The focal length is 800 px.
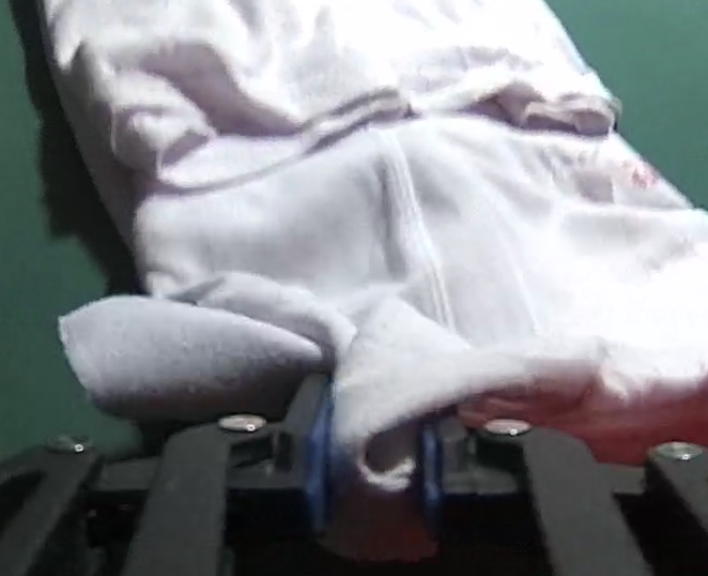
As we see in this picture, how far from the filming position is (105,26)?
0.29 meters

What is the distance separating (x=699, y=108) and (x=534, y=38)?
0.12m

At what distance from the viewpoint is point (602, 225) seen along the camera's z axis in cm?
28.1

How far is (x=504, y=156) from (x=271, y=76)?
0.10m

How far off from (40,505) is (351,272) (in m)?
0.17

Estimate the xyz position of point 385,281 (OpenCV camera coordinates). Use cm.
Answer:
(1.0, -0.2, 24.4)

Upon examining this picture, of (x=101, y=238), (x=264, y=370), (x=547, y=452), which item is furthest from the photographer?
(x=101, y=238)

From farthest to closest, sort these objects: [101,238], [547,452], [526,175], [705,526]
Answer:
[526,175] → [101,238] → [547,452] → [705,526]

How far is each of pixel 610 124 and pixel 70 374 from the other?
0.901ft

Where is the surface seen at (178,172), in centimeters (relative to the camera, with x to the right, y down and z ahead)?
(-5.9, -3.8, 26.1)

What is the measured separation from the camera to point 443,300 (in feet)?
0.77

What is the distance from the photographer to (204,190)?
0.26 m

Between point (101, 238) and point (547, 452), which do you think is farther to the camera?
point (101, 238)

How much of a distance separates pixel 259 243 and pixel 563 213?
4.33 inches

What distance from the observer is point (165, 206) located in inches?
10.03

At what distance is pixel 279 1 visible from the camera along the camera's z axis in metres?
0.33

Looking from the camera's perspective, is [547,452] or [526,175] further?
[526,175]

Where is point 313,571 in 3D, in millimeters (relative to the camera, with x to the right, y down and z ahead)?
(-11, 75, 201)

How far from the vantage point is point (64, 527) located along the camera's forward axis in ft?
0.26

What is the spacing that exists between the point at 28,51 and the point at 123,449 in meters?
0.18

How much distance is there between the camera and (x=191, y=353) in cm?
15.7

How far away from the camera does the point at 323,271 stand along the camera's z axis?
0.825ft

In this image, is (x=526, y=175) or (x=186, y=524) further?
(x=526, y=175)
